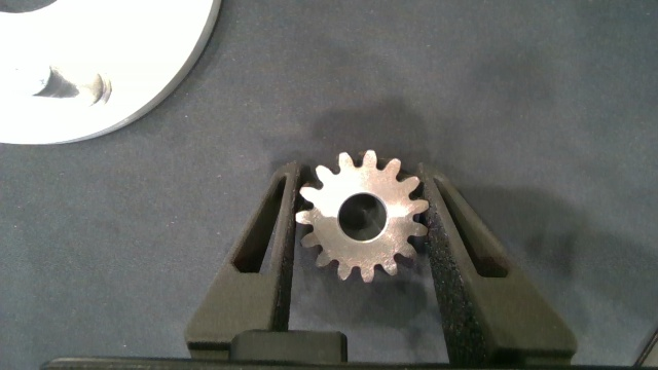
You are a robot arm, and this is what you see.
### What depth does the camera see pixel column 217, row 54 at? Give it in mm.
I'd say 124 mm.

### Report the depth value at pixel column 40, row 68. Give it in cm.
The camera is 9.1 cm from pixel column 40, row 68.

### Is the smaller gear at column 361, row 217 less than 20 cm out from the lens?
Yes

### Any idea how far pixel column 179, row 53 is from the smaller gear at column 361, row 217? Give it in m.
Approximately 0.088 m.

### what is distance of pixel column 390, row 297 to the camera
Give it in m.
Its depth is about 0.135 m.

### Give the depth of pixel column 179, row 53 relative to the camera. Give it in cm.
I'd estimate 11.7 cm.

